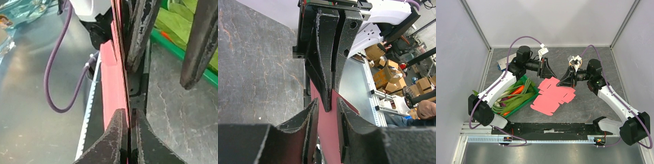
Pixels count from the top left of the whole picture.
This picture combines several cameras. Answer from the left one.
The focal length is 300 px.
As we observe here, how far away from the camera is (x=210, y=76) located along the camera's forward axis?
43.1cm

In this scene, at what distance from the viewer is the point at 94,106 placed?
591 millimetres

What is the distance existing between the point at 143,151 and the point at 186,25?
39.1 centimetres

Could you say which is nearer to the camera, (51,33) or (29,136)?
(29,136)

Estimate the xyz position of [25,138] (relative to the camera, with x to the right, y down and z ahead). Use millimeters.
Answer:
(-173, 117, 636)

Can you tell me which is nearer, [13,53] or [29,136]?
[29,136]

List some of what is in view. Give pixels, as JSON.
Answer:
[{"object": "thin pink card", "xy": [112, 60]}]

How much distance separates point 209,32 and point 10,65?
79.0cm

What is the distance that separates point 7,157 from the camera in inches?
24.76

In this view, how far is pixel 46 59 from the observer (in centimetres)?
77.4

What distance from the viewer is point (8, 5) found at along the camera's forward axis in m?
0.918

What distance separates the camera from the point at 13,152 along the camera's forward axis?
63.1 cm

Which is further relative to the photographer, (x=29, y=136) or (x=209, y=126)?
(x=29, y=136)

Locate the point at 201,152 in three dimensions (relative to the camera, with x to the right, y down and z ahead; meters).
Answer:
(0.138, 0.104, 0.432)

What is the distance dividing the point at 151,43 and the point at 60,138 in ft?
0.869

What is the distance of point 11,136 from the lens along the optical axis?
662mm

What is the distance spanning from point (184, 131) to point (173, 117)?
3.6 centimetres

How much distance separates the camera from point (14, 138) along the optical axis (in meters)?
0.654
